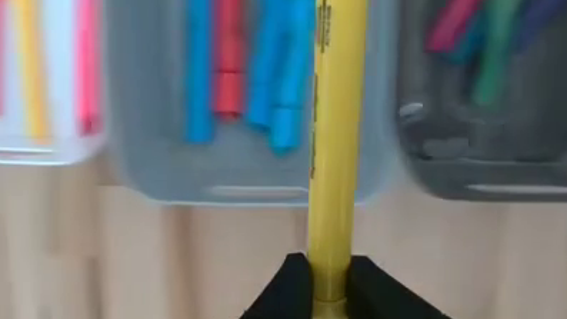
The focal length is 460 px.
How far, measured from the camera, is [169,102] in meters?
0.299

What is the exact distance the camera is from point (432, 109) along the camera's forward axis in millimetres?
292

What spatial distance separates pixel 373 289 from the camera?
0.084 metres

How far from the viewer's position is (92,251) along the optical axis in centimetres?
31.7

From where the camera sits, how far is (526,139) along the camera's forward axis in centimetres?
29.3

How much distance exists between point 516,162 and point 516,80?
51mm

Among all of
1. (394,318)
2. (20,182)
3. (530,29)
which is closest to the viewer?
(394,318)

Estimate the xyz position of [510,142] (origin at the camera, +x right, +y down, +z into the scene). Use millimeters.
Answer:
(145, -11, 293)

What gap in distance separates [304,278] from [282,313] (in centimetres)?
1.8

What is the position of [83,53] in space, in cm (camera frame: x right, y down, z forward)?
(-12.5, -6.5, 29.6)

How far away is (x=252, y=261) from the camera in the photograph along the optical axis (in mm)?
312

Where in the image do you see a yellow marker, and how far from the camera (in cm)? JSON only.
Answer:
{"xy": [332, 109], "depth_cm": 8.9}

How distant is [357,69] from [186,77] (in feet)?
0.704

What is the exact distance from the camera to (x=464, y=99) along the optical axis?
290 millimetres

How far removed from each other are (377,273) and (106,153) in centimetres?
25.6

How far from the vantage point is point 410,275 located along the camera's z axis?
30.8cm

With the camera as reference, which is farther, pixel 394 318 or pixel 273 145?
pixel 273 145

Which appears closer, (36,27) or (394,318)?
(394,318)
